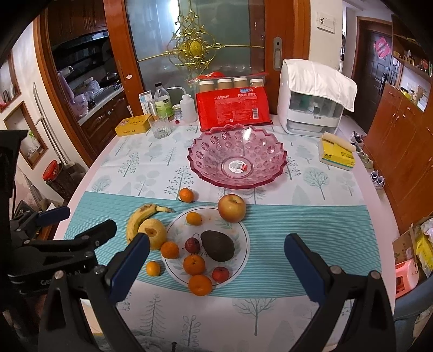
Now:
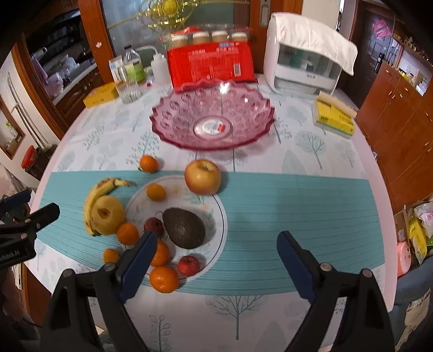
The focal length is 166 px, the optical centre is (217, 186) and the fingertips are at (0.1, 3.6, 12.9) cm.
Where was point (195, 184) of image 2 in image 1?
[226, 213]
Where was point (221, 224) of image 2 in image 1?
[245, 244]
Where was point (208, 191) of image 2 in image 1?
[236, 219]
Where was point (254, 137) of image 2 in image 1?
[271, 177]
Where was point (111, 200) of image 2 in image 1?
[157, 222]
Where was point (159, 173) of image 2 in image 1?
[194, 203]
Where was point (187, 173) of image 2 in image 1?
[221, 205]
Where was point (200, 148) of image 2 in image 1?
[229, 186]
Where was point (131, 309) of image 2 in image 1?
[166, 311]
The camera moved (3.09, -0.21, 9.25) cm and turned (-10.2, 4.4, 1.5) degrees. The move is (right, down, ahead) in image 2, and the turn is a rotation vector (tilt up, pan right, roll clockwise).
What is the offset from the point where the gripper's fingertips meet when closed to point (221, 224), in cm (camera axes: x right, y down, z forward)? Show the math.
Match in image 1: (245, 244)
Lens distortion: too large to triangulate
Depth ≈ 28.2 cm
Right of the camera = (x - centre x) · depth / focal length = (221 - 217) · 28.2 / 166 = 0.7 cm
Down from the camera = (y - centre y) · depth / focal length = (224 - 186) · 28.2 / 166 = 6.5 cm
From the fingertips = (right, down, depth) - fingertips = (0.7, 6.5, 28.2) - (0.1, 3.6, 12.9) = (0.6, 2.9, 15.3) cm
Is that point where the fingertips would close? no
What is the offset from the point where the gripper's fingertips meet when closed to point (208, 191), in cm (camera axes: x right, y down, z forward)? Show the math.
Match in image 1: (236, 219)
Lens distortion: too large to triangulate
Depth ≈ 27.4 cm
Right of the camera = (x - centre x) · depth / focal length = (208 - 217) · 27.4 / 166 = -1.5 cm
Down from the camera = (y - centre y) · depth / focal length = (191 - 186) · 27.4 / 166 = 0.8 cm
From the fingertips = (right, down, depth) - fingertips = (-1.5, 0.8, 27.4) - (0.1, 3.6, 12.9) = (-1.6, -2.8, 14.5) cm
Is that point where the fingertips would close? no
